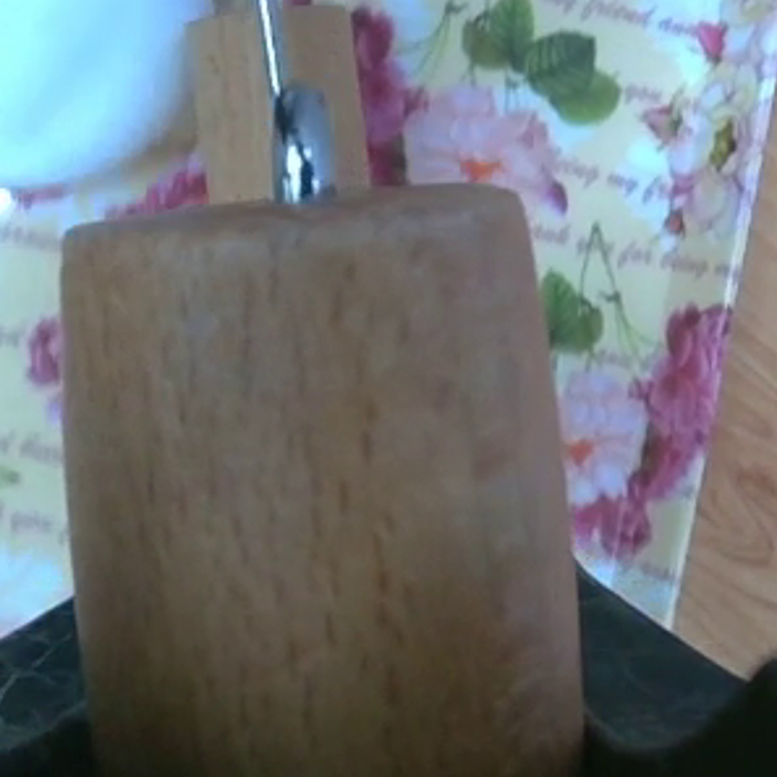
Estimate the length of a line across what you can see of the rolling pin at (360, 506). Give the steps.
Real size ≈ 3.5 cm
Edge pixels: (72, 531), (565, 490)
Apparent size = √((565 − 72)² + (531 − 490)²) = 495 px
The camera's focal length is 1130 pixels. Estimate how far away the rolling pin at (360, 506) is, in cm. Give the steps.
Depth = focal length × real size ÷ apparent size = 1130 × 3.5 ÷ 495 = 8.0 cm
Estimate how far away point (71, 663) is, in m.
0.091
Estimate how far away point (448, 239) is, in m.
0.077
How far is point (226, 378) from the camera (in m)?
0.074
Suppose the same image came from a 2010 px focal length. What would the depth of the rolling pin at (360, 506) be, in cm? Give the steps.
Depth = focal length × real size ÷ apparent size = 2010 × 3.5 ÷ 495 = 14.2 cm
